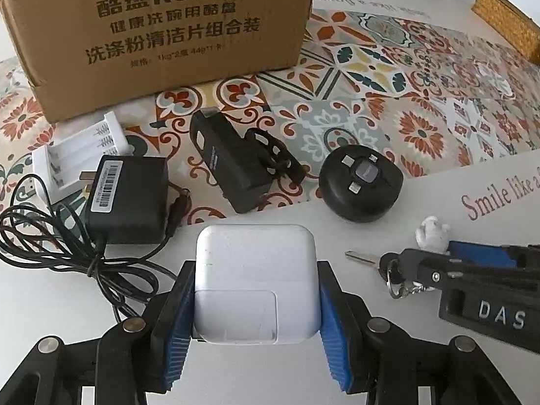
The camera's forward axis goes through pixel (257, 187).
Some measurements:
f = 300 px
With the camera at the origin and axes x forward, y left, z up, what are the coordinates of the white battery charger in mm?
(100, -1, -28)
